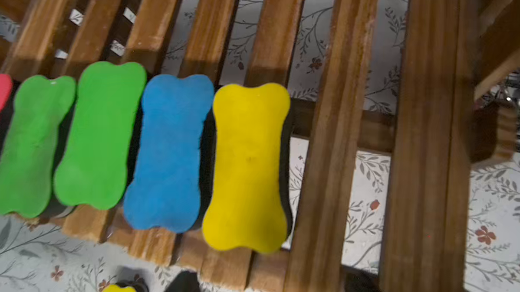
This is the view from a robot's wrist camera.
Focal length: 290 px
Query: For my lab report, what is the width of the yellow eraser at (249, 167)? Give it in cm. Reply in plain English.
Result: Just about 3 cm.
